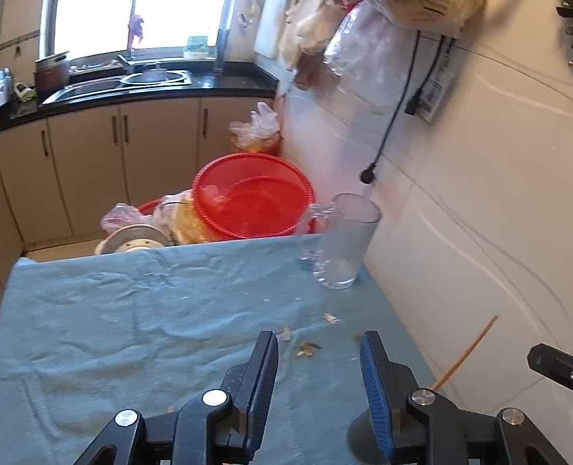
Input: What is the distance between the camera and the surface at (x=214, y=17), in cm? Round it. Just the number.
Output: 144
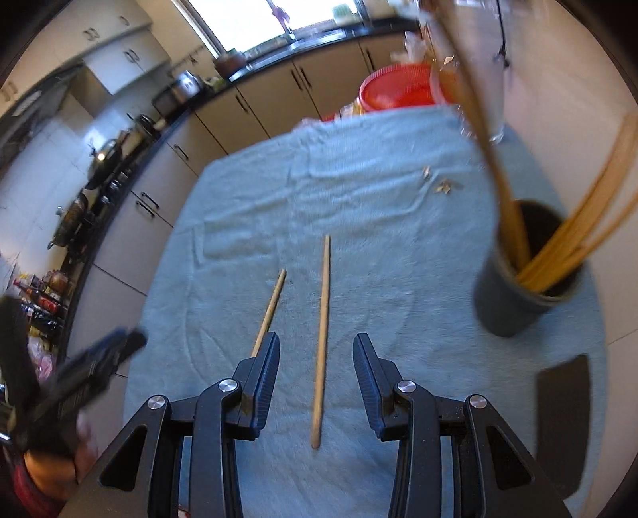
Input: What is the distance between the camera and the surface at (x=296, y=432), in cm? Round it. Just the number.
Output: 20
